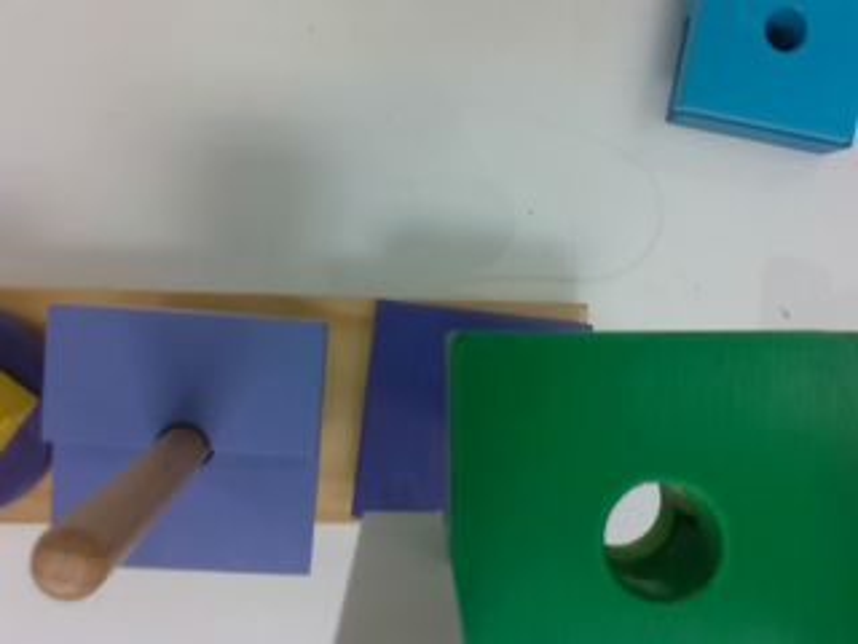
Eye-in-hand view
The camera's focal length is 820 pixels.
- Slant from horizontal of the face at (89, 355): 4 degrees
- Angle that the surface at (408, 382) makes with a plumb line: 84 degrees
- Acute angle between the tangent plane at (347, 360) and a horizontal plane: 5 degrees
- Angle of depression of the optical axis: 85 degrees
